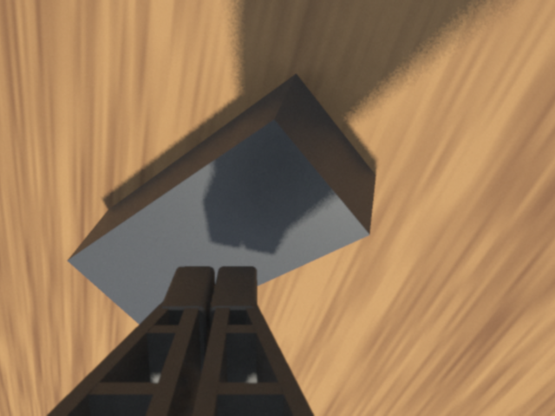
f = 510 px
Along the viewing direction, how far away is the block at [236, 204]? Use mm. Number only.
124
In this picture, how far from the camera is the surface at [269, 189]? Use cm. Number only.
11.9
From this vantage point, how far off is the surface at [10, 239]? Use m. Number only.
0.192
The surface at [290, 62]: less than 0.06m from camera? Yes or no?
no
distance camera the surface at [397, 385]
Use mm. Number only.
192
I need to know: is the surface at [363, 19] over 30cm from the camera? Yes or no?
no
